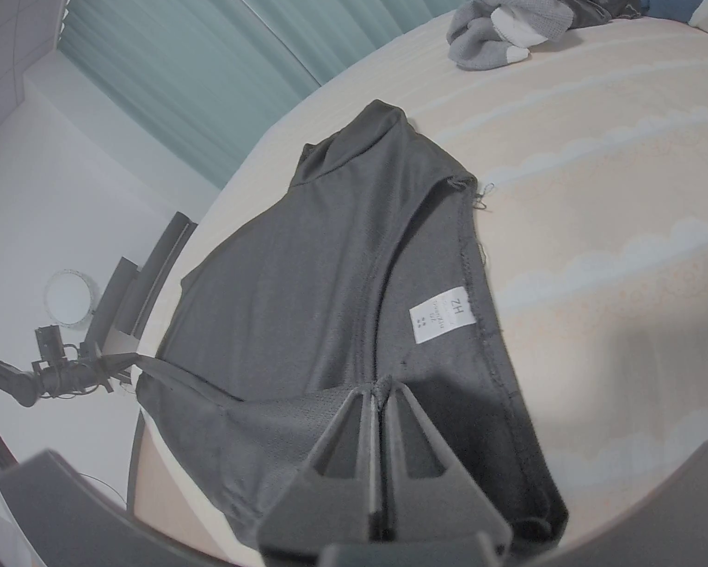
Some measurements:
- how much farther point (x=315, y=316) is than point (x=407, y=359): 6 centimeters
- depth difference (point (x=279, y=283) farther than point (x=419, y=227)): 8 centimeters
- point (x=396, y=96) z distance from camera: 29 centimeters
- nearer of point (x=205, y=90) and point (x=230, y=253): Point (x=230, y=253)
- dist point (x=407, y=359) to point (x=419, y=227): 8 centimeters
